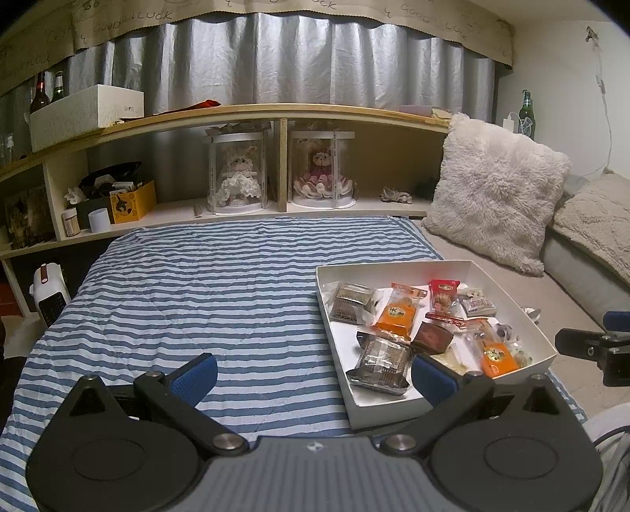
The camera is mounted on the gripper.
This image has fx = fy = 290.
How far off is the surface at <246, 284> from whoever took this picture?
About 19.5 inches.

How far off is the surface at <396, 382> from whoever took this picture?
About 12.4 inches.

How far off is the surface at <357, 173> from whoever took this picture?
About 38.6 inches.

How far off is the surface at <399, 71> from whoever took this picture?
About 33.1 inches.

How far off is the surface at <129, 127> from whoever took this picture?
About 21.2 inches.

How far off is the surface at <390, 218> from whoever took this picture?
About 31.2 inches.

